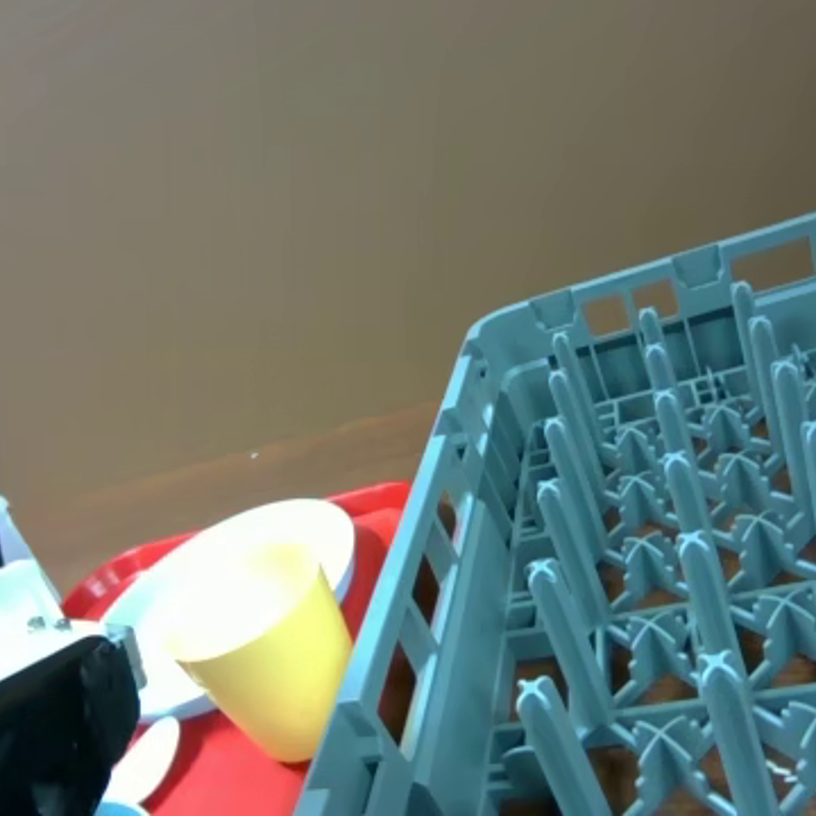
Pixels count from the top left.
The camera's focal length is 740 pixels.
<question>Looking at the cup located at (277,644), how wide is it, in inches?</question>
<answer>Approximately 2.5 inches.</answer>
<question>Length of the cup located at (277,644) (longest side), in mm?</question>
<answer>It's about 101 millimeters long.</answer>
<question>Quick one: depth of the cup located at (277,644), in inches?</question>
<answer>Its depth is about 11.8 inches.</answer>
